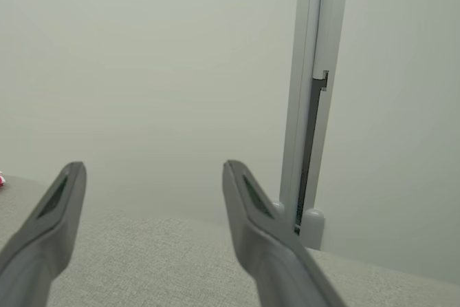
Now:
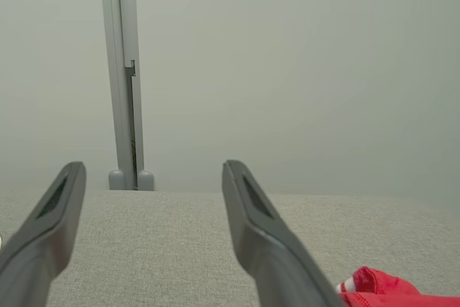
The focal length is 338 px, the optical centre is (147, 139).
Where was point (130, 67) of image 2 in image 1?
[320, 78]
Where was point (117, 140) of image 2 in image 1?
[285, 166]
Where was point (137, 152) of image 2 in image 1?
[309, 185]
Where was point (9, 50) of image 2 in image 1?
[174, 50]
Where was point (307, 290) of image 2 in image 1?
on the gripper
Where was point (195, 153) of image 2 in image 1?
[394, 202]
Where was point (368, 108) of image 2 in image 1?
out of view
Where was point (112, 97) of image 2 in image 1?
[288, 113]
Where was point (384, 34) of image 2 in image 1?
out of view
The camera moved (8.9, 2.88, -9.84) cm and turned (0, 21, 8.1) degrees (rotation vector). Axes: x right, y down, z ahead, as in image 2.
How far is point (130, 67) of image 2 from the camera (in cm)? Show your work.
Same point in image 1: (320, 78)
Lens distortion: small
Corrected for the turn = (320, 78) rotated by (0, -21, -8.1) degrees = (175, 71)
Parallax in x = 175 - 130 = 45 px
Pixels from centre = 175 - 147 = 28 px
Depth = (focal length * move right - pixels from centre * move ahead) / parallax = (338 * 8.9 - 28 * (-9.84)) / 45 = (3008.2 - (-275.52)) / 45 = 3283.72 / 45 = 73.0 cm
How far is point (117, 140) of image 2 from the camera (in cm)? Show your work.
Same point in image 1: (285, 166)
Lens distortion: small
Corrected for the turn = (285, 166) rotated by (0, -21, -8.1) degrees = (157, 154)
Parallax in x = 157 - 117 = 40 px
Pixels from centre = 157 - 147 = 10 px
Depth = (focal length * move right - pixels from centre * move ahead) / parallax = (338 * 8.9 - 10 * (-9.84)) / 40 = (3008.2 - (-98.4)) / 40 = 3106.6 / 40 = 77.7 cm
